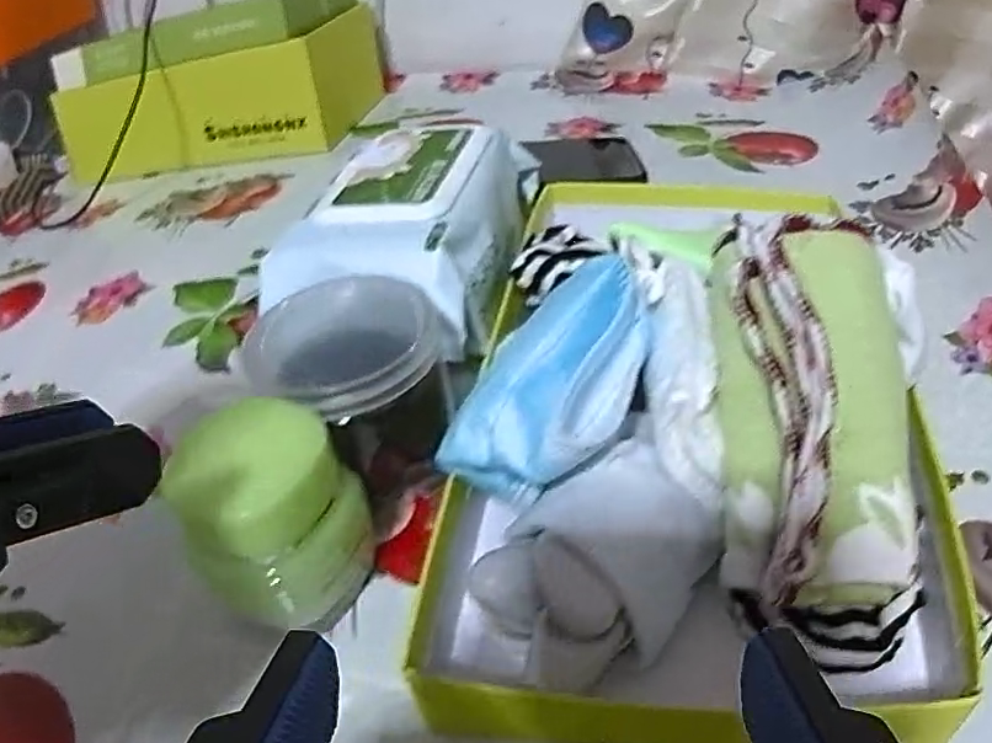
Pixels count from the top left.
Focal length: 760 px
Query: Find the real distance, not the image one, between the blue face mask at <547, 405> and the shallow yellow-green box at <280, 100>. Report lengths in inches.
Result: 17.7in
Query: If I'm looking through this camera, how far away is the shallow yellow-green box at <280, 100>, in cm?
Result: 51.6cm
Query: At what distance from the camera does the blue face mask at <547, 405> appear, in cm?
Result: 20.2cm
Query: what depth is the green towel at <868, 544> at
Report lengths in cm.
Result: 18.5cm
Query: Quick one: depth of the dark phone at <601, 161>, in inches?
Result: 18.2in
